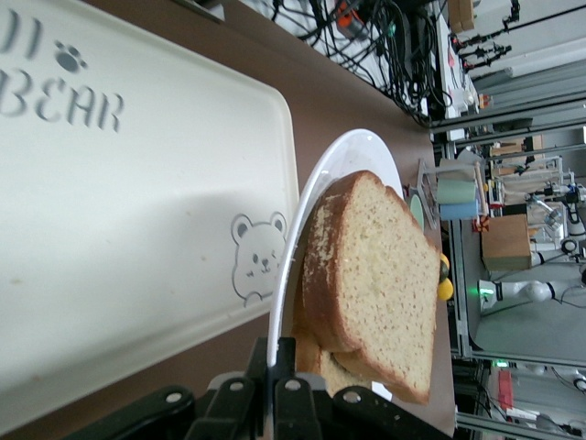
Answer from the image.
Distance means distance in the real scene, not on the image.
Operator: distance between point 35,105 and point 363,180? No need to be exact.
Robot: 22cm.
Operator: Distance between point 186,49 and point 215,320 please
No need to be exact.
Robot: 26cm.
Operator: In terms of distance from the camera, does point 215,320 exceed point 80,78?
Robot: Yep.
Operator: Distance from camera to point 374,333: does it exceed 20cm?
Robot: Nope.
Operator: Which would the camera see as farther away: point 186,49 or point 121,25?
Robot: Point 186,49.
